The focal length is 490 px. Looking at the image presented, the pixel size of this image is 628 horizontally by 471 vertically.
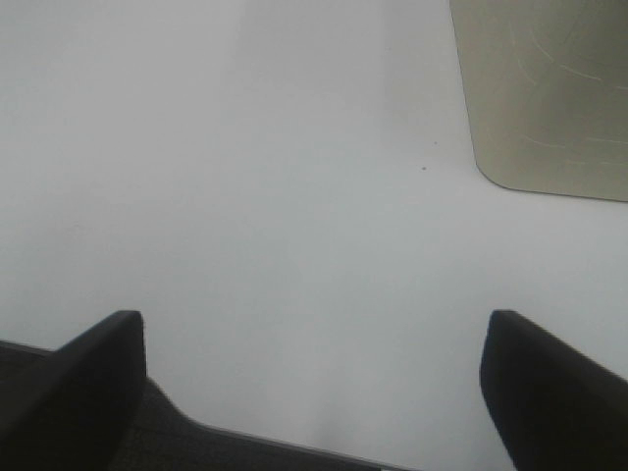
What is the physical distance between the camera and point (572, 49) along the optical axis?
0.973 feet

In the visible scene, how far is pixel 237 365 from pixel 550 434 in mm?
258

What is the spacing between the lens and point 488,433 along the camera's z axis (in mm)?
315

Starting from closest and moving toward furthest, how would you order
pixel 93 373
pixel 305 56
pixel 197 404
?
pixel 93 373 < pixel 197 404 < pixel 305 56

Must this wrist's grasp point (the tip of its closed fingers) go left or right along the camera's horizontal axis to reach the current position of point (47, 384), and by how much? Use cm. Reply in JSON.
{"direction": "left", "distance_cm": 4.5}

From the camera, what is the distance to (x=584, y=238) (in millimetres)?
403

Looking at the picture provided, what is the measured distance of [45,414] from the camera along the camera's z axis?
78mm

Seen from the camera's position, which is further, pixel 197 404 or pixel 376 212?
pixel 376 212

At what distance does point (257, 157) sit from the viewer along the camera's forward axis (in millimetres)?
425

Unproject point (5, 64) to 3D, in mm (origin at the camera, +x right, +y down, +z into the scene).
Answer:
(-287, -143, 460)

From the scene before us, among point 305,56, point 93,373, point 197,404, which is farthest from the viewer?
point 305,56

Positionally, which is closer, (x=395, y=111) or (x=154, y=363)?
(x=154, y=363)

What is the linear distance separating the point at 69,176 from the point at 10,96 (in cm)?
11.2

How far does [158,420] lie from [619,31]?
0.35 meters

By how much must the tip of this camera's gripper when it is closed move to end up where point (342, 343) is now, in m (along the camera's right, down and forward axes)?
(0.020, 0.055, 0.219)

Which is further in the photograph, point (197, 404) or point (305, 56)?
point (305, 56)

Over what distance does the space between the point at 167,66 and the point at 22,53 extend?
0.14m

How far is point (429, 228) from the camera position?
15.68 inches

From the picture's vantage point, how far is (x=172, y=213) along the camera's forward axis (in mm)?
386

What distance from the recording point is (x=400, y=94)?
19.02 inches

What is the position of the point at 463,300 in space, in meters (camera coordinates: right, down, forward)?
(0.111, 0.061, 0.365)

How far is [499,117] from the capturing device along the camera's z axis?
384 millimetres

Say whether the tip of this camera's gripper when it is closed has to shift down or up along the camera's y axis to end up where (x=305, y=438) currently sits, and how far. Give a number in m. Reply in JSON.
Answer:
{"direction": "down", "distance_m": 0.105}

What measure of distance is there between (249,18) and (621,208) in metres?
0.41

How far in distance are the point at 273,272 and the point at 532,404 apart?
27.7 centimetres

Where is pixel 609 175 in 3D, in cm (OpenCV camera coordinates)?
(23.3, -3.4, 39.1)

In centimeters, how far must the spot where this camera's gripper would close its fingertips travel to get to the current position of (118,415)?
4.6
